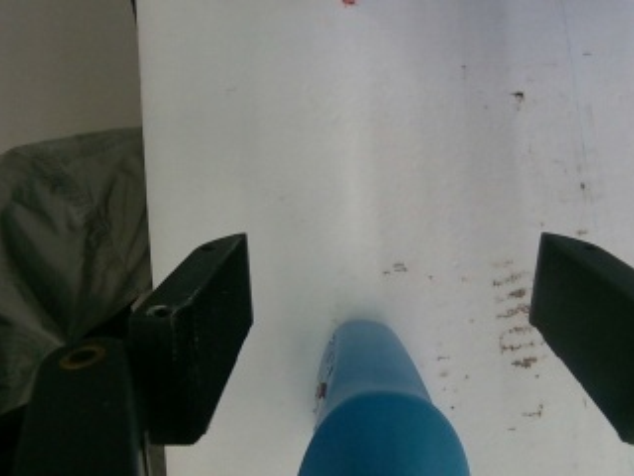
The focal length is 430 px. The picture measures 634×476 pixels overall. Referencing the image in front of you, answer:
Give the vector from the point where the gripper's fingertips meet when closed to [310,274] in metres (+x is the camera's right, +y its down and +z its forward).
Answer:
(-0.022, 0.017, 0.170)

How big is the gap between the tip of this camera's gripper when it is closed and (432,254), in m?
0.176

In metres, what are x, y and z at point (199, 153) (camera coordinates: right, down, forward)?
(-0.077, -0.056, 0.291)

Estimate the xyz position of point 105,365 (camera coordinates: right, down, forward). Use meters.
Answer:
(-0.032, 0.019, 0.068)

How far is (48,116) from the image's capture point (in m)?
0.971

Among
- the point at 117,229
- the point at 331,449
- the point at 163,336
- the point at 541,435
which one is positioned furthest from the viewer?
the point at 117,229

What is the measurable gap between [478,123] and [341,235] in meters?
0.119

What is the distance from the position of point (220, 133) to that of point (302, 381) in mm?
170

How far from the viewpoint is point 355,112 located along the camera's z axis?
286mm

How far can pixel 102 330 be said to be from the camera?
0.504 meters

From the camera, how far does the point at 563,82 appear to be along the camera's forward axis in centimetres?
28.1

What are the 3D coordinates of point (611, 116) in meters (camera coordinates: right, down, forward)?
(0.202, -0.084, 0.277)

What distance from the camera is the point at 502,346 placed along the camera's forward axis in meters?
0.271

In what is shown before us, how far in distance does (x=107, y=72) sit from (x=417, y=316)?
3.139 ft

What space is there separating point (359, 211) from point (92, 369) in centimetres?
22.7

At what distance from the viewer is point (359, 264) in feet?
0.918

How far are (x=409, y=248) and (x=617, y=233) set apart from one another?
141 millimetres

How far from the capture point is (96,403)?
0.060 metres

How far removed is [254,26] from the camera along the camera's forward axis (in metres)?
0.294

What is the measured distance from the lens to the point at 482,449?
0.267 meters

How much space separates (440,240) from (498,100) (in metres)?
0.104

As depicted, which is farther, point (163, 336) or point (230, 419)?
point (230, 419)

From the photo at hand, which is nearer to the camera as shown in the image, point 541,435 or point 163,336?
point 163,336

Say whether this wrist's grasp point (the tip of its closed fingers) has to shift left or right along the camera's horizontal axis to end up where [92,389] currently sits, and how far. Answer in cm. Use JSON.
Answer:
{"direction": "left", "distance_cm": 4.9}

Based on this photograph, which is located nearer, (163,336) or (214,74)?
(163,336)

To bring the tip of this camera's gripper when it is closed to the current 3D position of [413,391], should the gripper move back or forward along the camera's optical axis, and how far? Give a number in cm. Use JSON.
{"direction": "forward", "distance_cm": 2.2}

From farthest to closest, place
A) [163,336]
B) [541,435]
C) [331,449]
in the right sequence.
1. [541,435]
2. [331,449]
3. [163,336]
